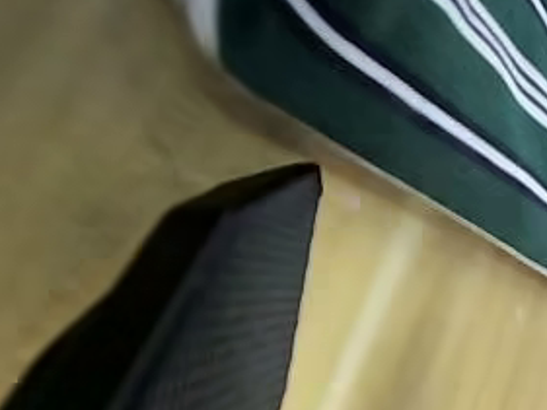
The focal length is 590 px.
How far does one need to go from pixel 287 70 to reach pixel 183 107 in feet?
0.06

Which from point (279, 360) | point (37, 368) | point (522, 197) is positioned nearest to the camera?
point (37, 368)

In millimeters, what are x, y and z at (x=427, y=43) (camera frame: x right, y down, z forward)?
(32, -34, 118)

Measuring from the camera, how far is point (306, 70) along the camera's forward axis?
11.1 centimetres

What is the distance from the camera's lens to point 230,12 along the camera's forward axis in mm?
104

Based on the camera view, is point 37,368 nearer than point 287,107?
Yes

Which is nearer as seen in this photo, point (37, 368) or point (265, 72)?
point (37, 368)

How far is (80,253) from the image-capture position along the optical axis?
0.11m

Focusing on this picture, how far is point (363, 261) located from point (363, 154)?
0.081 ft

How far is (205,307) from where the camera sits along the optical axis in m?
0.07

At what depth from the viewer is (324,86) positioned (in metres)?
0.11

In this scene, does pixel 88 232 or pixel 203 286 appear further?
pixel 88 232

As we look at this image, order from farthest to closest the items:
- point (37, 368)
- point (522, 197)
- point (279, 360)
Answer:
1. point (522, 197)
2. point (279, 360)
3. point (37, 368)

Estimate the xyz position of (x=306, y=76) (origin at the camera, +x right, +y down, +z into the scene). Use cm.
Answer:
(0.6, -2.4, 11.1)

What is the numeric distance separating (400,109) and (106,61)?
0.06 m

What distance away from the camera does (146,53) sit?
0.340 ft

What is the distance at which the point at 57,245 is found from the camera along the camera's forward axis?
0.10 meters

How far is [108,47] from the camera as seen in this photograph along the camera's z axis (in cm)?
10.2

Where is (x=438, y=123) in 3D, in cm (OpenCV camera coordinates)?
(3.6, -1.8, 12.5)

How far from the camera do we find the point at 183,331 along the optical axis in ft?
0.22

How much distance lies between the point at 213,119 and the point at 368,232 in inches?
1.68

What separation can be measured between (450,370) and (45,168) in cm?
10.3

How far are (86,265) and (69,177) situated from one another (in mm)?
15
